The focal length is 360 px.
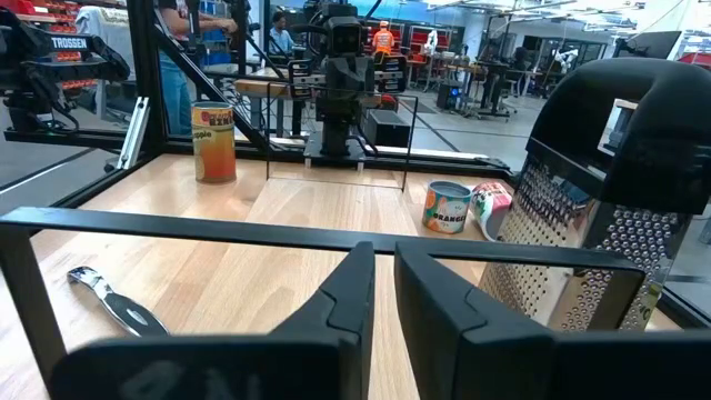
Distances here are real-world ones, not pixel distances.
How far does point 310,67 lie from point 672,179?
1.574 feet

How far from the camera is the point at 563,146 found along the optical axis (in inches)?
10.91

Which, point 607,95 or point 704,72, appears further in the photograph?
point 607,95

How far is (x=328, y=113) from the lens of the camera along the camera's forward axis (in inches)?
27.94

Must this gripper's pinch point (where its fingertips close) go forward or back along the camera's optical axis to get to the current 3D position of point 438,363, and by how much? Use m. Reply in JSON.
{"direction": "back", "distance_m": 0.037}

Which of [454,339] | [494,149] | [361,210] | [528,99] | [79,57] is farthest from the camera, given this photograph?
[528,99]

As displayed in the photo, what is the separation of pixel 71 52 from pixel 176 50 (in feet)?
0.767

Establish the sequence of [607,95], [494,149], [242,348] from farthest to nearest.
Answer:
1. [494,149]
2. [607,95]
3. [242,348]

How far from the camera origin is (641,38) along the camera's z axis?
146.39 inches

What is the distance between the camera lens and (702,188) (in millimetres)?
182

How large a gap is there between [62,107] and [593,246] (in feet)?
3.031

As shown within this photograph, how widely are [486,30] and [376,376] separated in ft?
17.061

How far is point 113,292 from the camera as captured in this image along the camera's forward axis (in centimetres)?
31.9

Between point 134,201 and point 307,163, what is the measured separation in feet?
1.043

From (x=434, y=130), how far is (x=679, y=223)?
444.3 cm

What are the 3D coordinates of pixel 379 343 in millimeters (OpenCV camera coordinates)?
(18, 100, 252)

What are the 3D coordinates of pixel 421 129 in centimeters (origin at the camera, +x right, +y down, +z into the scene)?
(84.4, -88.1, 448.8)

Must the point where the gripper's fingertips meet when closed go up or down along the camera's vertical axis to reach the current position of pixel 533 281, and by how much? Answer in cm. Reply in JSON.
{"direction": "down", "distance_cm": 3.8}

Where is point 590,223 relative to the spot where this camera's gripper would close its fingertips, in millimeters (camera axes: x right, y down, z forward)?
(120, -5, 88)

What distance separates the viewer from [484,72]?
4748 mm

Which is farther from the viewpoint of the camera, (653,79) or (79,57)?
(79,57)

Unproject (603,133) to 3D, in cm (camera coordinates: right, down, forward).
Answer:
(18.9, -5.0, 26.9)

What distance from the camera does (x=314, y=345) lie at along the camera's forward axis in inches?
1.34

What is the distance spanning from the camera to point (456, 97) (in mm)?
4909

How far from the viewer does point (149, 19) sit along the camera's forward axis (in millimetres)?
633

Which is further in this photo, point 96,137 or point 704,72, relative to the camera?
point 96,137

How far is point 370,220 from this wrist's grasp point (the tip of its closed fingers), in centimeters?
32.3
